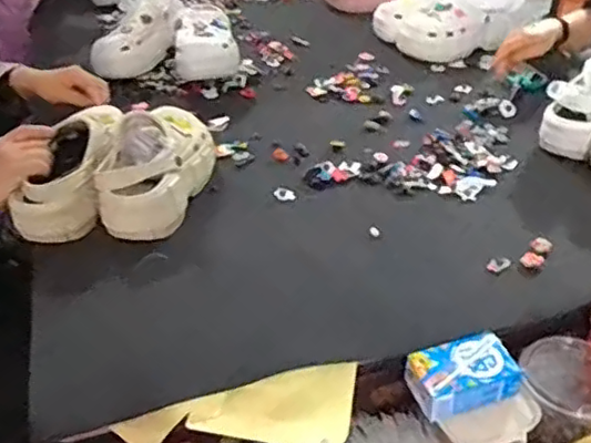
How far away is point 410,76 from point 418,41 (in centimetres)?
8.0

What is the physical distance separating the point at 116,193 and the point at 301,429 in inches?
15.36

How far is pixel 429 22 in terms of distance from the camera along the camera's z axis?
4.556 feet

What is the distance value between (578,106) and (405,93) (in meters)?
0.33

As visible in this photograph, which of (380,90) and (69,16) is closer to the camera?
(380,90)

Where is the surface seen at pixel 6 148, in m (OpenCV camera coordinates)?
(-0.368, -0.093, 0.887)

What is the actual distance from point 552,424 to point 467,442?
0.364 feet

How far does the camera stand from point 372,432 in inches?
29.96

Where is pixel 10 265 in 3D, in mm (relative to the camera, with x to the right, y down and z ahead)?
(-419, 64, 1026)

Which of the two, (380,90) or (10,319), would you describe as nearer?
(10,319)

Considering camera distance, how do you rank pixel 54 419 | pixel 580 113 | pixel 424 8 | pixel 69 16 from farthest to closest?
pixel 69 16, pixel 424 8, pixel 580 113, pixel 54 419

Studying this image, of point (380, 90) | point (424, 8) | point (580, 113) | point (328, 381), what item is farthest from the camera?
point (424, 8)

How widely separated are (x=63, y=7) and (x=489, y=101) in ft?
3.46

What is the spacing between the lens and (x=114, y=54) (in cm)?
131.3

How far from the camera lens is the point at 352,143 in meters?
1.10

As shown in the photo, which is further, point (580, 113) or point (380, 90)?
point (380, 90)

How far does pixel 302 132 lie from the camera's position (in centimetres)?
113.2

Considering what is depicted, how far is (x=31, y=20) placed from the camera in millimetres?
1687

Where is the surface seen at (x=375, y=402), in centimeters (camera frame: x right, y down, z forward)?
(9.0, 20.5, 77.2)

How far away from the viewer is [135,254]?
0.89m

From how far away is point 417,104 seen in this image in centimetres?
121.1

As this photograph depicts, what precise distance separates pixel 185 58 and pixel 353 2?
55.5 centimetres

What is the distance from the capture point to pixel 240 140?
3.703 ft
